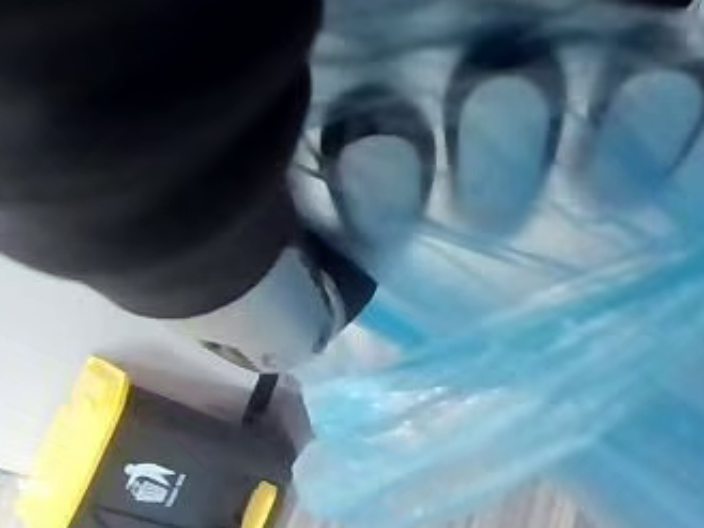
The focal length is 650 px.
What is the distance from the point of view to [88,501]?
1.127m

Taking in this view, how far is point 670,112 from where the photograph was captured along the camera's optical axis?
0.083 metres

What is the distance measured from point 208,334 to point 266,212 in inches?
1.08

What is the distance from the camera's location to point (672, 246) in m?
0.106

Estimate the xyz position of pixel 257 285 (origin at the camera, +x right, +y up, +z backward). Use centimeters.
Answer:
(-1.2, -0.3, -8.2)

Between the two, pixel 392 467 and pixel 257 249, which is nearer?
pixel 257 249

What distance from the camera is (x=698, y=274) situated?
114 mm

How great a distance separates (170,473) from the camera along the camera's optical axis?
3.917 ft

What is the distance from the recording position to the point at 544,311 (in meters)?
0.103

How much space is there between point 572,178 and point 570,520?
2.518 feet

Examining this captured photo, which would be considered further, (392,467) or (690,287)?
(392,467)

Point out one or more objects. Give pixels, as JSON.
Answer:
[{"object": "yellow lid", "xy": [75, 454]}]

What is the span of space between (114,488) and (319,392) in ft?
3.755

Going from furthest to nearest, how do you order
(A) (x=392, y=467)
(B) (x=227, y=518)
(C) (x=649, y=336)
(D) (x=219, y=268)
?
(B) (x=227, y=518) → (A) (x=392, y=467) → (C) (x=649, y=336) → (D) (x=219, y=268)

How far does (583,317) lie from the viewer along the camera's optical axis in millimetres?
103

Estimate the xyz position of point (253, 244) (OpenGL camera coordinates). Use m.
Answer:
(-0.011, 0.002, -0.073)

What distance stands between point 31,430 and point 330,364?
4.778ft

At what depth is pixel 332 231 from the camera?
0.298 feet
